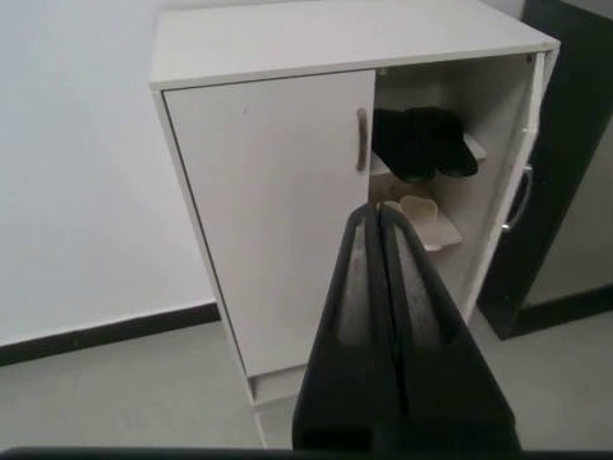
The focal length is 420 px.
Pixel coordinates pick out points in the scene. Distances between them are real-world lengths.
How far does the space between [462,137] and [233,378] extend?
2.382 ft

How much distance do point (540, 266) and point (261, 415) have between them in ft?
2.210

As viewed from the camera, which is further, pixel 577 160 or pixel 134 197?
pixel 134 197

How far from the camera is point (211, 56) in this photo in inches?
18.00

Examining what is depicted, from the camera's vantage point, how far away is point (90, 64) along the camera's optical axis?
65.0 centimetres

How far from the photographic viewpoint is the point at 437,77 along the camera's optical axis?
2.563 ft

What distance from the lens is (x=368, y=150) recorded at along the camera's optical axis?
1.719 ft

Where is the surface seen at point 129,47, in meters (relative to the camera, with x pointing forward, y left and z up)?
(0.644, 0.262, 0.272)

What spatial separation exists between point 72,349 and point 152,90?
85.2cm

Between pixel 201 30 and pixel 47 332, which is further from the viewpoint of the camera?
pixel 47 332

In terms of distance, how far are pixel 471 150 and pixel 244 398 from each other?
712 millimetres

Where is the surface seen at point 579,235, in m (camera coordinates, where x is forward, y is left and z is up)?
(0.766, -0.536, -0.011)

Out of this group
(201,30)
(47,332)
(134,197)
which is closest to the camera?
(201,30)

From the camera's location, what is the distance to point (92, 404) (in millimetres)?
954

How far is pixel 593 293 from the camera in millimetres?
953

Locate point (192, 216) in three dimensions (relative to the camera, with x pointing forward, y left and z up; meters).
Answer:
(0.518, 0.137, 0.016)

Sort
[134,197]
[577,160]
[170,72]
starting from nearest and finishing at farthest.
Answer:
[170,72] → [577,160] → [134,197]

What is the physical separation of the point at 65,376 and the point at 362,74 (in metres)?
0.967

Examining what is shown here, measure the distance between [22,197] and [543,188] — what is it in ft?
3.098

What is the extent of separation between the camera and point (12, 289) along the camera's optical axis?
2.937 ft

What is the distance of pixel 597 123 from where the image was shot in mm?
606

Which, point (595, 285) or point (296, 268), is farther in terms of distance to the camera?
point (595, 285)

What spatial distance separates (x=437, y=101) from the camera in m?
0.810
